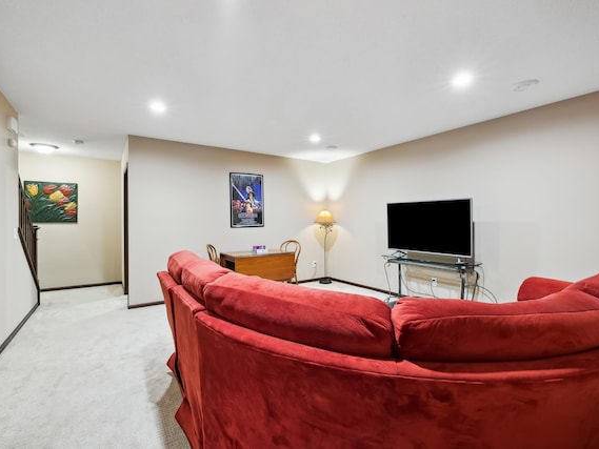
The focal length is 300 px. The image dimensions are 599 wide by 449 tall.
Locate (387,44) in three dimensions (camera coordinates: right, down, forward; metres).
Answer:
(0.61, -1.23, 2.02)

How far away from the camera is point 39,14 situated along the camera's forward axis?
1738 mm

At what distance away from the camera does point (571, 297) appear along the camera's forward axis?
3.35 feet

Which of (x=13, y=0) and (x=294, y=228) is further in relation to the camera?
(x=294, y=228)

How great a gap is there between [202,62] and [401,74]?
159 centimetres

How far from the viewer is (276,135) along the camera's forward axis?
4.14 metres

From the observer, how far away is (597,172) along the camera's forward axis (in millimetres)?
2804

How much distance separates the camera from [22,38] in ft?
6.46

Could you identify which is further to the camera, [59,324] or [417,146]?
[417,146]

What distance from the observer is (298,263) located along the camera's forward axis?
18.7 feet

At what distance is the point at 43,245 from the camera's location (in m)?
5.16

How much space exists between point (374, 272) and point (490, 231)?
1.90m

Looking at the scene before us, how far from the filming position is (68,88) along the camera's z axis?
2709mm

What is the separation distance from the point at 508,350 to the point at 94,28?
2683mm

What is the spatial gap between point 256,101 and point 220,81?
0.49 m

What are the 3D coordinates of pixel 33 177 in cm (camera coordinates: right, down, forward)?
(-459, -82, 508)

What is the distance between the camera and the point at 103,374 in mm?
2323

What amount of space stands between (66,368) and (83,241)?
381 cm

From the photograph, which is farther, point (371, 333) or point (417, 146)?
point (417, 146)

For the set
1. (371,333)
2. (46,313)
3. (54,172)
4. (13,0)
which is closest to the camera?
(371,333)

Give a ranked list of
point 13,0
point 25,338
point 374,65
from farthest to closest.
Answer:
1. point 25,338
2. point 374,65
3. point 13,0

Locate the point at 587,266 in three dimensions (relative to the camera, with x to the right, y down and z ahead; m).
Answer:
(2.78, 0.41, 2.85)

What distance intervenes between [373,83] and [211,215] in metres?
3.21
